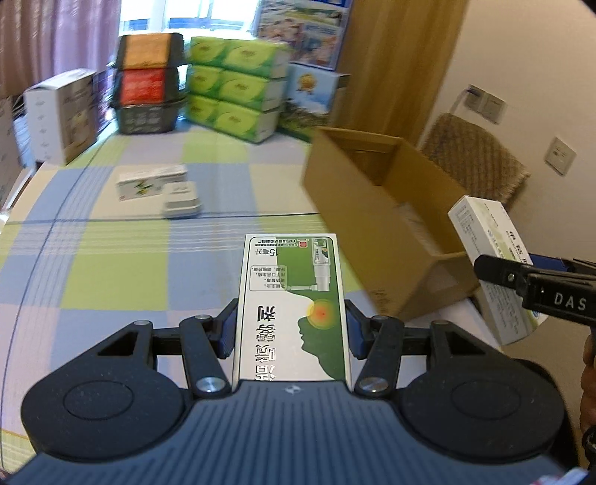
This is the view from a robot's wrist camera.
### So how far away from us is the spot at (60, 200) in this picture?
37.7 cm

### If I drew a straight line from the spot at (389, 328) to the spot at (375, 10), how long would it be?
92.6 cm

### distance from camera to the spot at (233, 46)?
52.6 cm

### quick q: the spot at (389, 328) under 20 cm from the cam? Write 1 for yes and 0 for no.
1

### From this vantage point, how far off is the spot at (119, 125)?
56.2 cm

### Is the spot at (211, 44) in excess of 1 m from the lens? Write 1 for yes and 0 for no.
0

